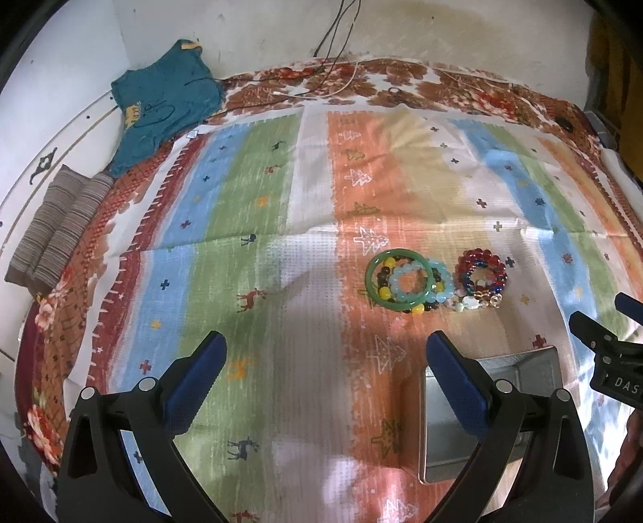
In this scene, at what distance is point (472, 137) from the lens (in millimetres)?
429

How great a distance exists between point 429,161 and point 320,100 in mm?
367

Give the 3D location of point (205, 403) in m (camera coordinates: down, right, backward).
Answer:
(0.134, -0.117, -0.192)

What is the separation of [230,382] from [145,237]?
292 millimetres

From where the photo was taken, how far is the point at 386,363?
213 mm

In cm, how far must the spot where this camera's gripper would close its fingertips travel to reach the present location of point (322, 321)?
10.8

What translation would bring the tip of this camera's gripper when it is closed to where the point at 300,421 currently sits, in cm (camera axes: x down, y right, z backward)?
(9.8, -2.1, -4.9)

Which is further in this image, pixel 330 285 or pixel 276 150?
pixel 276 150

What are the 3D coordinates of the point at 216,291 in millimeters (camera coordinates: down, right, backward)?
(30, -127, -266)

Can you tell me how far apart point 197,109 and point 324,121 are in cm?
42.4

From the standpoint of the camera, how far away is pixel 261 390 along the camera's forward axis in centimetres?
19.9

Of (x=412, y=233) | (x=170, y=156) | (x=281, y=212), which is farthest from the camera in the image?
(x=170, y=156)

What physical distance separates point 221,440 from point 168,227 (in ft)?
1.036

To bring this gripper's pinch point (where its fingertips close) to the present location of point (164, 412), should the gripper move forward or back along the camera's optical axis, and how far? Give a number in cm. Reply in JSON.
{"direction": "back", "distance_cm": 7.7}

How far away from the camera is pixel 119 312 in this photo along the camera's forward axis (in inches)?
10.00

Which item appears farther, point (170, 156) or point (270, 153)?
point (170, 156)

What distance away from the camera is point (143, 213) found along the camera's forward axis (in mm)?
373

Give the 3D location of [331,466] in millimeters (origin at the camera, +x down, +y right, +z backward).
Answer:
(164, 5, -153)

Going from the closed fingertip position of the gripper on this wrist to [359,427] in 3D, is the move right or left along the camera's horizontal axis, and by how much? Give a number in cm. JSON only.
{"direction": "right", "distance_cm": 2.9}

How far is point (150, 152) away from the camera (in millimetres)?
502

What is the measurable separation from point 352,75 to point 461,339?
0.800m

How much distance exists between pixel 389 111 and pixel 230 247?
48.7 centimetres

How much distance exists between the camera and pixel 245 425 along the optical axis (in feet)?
0.592

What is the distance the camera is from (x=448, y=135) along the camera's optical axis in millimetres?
426

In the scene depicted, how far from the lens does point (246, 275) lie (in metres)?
0.271

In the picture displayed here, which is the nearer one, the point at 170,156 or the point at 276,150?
the point at 276,150

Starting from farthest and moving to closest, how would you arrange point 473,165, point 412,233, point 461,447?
point 473,165, point 412,233, point 461,447
